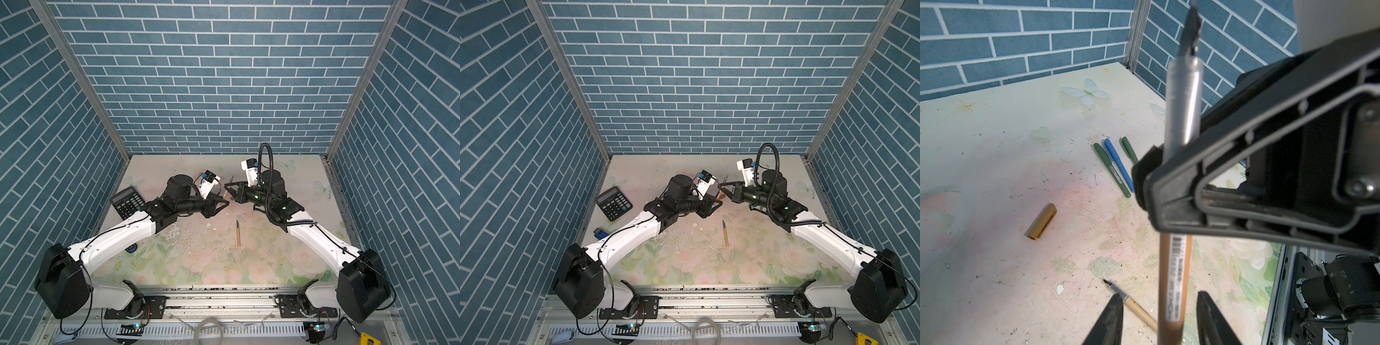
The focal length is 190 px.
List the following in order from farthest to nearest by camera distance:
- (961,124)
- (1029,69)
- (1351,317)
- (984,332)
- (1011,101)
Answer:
(1029,69) → (1011,101) → (961,124) → (1351,317) → (984,332)

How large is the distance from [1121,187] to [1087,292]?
18.3 centimetres

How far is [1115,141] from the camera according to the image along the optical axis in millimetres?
471

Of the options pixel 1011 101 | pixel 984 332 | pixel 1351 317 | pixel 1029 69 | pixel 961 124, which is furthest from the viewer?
pixel 1029 69

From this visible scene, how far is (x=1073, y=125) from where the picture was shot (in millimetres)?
456

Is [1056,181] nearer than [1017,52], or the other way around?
[1056,181]

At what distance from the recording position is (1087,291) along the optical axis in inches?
10.81

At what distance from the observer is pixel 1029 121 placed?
0.423 m

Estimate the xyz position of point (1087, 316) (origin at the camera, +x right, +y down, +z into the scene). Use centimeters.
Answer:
(-8.6, 18.6, 25.7)

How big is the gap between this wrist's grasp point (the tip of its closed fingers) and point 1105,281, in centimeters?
23.2

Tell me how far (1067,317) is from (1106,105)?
0.450 metres

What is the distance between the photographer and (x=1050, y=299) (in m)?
0.257

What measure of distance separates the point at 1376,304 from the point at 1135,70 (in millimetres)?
829

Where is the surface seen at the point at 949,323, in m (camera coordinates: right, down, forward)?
(-0.229, 0.161, 0.218)

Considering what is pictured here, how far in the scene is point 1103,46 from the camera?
2.039ft

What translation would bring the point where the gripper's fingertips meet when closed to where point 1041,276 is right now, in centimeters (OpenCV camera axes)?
(-15.6, 8.0, 18.0)

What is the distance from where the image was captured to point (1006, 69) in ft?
1.489

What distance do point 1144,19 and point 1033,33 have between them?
34.1cm

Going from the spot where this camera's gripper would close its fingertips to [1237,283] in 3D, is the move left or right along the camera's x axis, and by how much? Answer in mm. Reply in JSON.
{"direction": "right", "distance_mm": 168}

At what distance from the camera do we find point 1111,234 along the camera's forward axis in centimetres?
33.6

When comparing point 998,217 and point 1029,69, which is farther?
point 1029,69

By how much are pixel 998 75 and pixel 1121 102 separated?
272mm

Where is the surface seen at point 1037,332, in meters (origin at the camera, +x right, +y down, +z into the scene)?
(-0.140, 0.187, 0.233)

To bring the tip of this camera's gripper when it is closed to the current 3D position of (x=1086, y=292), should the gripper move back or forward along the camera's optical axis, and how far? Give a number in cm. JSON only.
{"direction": "forward", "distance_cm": 18.4}

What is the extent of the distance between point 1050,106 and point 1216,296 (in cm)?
51.0

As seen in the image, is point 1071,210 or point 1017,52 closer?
point 1071,210

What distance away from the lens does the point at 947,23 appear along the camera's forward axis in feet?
1.139
